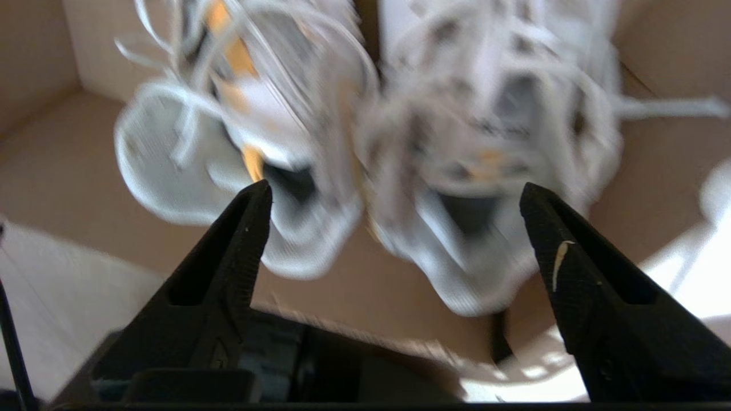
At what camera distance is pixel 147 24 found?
0.714ft

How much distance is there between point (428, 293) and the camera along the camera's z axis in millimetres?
239

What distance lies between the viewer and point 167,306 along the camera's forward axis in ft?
0.23

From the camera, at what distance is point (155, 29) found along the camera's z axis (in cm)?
21.8

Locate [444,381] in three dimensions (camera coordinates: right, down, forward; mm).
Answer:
(85, 193, 408)

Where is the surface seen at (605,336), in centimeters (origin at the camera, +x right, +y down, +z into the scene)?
(4.8, 2.6, 7.4)

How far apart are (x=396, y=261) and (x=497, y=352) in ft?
0.27

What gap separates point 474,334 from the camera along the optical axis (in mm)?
227

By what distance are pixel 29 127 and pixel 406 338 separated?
27.2cm

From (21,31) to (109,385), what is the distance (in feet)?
0.86

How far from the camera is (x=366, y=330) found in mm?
215

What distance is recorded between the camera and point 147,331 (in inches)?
2.56

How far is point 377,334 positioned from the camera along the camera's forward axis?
0.22 meters

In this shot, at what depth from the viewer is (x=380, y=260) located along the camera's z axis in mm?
247

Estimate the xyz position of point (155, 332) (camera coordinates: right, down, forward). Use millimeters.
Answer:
(-38, 22, 65)
